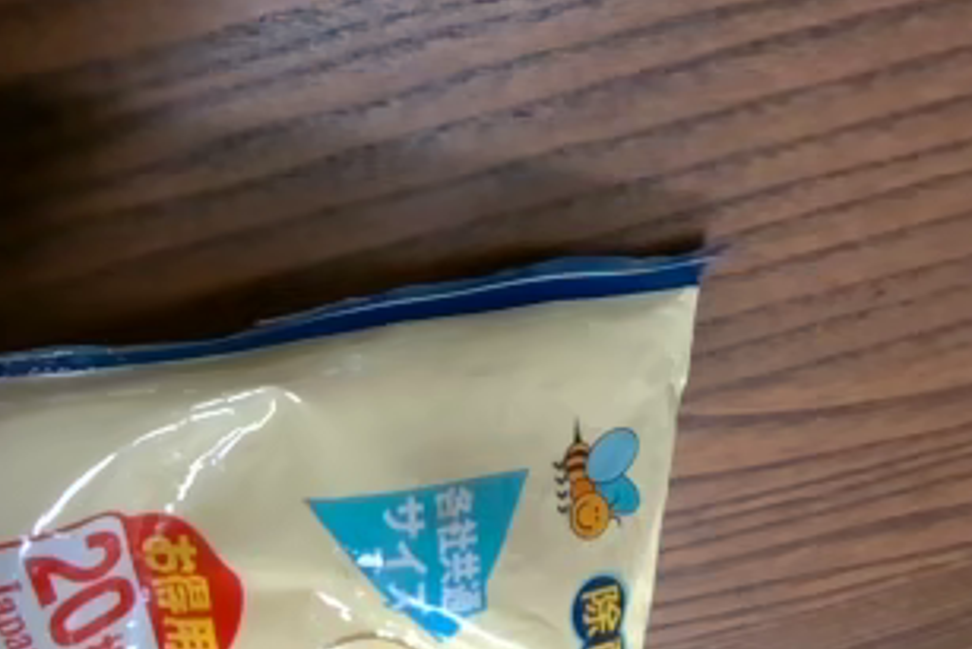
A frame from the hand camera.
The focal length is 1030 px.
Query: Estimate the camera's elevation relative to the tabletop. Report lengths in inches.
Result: The camera is at 6.2 inches.
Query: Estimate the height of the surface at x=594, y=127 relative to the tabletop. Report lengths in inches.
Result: It's 0.0 inches up.
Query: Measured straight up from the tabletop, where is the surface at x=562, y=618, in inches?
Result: Its height is 1.3 inches.
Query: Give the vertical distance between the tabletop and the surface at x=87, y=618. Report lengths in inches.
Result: It's 1.1 inches up.
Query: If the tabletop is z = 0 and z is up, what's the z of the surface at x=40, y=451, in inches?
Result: Its height is 1.2 inches.
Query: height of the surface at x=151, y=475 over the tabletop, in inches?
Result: It's 1.1 inches up.
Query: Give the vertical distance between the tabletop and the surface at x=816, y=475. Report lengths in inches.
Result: Its height is 0.0 inches.
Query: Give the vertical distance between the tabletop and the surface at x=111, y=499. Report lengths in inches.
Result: Its height is 1.2 inches.
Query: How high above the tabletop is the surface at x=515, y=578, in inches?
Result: It's 1.3 inches up.
